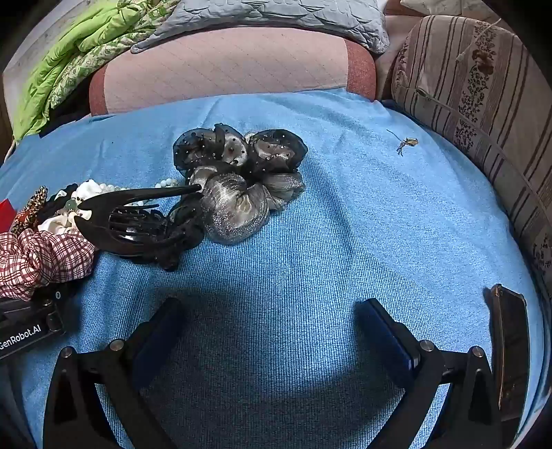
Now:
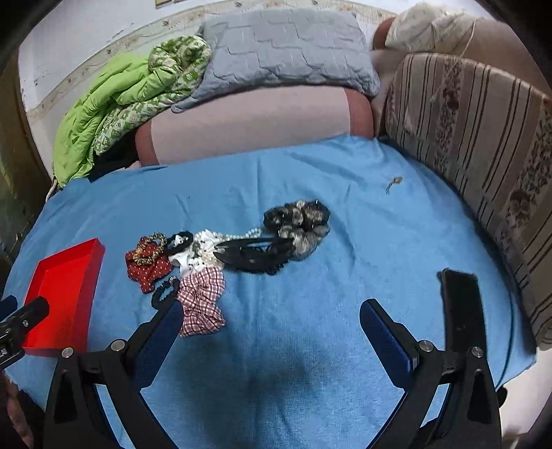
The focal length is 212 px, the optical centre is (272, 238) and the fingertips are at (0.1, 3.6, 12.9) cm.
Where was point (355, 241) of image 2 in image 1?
[354, 217]
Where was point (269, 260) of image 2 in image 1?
[154, 237]
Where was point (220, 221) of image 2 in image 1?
[131, 170]
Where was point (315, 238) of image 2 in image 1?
[269, 198]
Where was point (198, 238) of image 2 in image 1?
[76, 195]
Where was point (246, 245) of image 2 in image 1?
[126, 205]
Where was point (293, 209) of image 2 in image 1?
[226, 135]
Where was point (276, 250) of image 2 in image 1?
[173, 217]
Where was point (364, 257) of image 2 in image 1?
[372, 251]
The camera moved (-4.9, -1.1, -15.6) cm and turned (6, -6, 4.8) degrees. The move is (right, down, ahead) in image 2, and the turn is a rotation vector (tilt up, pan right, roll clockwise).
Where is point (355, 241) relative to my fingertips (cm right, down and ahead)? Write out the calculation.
In image 1: (354, 217)
Lens distortion: too large to triangulate
Estimated depth ≈ 29.9 cm
Right of the camera ≈ 12.4 cm
Down from the camera ≈ 0.5 cm
From the fingertips = (right, down, depth) - fingertips = (12.4, 0.5, 29.9) - (0.1, 3.6, 12.9) = (12.3, -3.1, 17.0) cm
Between the fingers? no
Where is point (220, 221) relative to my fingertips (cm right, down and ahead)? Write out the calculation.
In image 1: (131, 170)
Lens distortion: too large to triangulate
Estimated depth ≈ 36.0 cm
Right of the camera ≈ -9.1 cm
Down from the camera ≈ -2.9 cm
From the fingertips = (right, down, depth) - fingertips = (-9.1, -2.9, 36.0) - (0.1, 3.6, 12.9) = (-9.2, -6.5, 23.1) cm
Between the fingers? no
